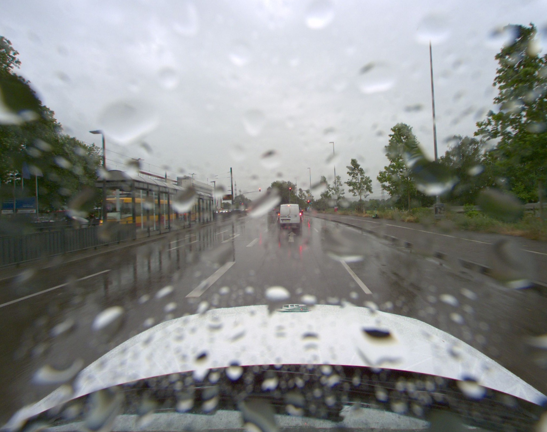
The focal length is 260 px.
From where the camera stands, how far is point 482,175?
47.9 m

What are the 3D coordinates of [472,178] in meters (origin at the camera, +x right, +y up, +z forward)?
(40.61, 7.62, 50.88)

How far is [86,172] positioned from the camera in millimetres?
51685

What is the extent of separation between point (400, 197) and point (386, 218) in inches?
2078

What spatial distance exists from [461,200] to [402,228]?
4897 centimetres

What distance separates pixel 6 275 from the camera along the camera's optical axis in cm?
613

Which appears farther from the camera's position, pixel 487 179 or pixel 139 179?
pixel 487 179

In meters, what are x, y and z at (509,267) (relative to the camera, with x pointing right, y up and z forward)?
(5.09, -1.09, 5.42)

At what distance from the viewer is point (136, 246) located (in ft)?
36.0

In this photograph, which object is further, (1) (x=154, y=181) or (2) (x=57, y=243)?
(1) (x=154, y=181)

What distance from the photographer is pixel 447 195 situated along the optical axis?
5093 centimetres

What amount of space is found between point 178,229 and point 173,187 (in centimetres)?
286

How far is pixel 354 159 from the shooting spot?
35327mm

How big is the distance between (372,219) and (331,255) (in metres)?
16.6

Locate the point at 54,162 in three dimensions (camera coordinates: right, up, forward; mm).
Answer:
(-25118, 6157, 31084)

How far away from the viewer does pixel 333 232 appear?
43848mm

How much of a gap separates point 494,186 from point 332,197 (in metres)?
40.0

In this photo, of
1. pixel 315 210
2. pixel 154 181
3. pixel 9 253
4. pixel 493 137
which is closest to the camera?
pixel 9 253

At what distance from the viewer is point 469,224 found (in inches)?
465

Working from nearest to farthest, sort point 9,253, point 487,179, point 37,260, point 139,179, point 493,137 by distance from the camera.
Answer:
1. point 9,253
2. point 37,260
3. point 493,137
4. point 139,179
5. point 487,179

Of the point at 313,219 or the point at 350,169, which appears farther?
the point at 313,219

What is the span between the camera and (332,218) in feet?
96.0

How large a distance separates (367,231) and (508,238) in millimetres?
7239
